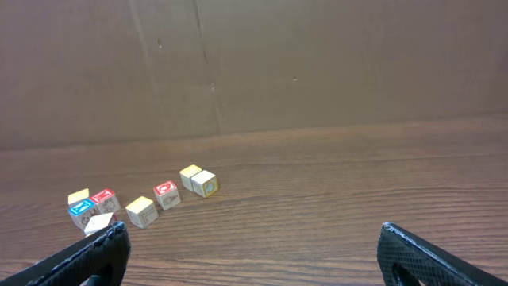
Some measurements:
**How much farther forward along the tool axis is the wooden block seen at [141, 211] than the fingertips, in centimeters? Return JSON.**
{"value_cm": 21.9}

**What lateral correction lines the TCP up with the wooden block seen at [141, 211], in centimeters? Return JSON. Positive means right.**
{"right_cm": -15.9}

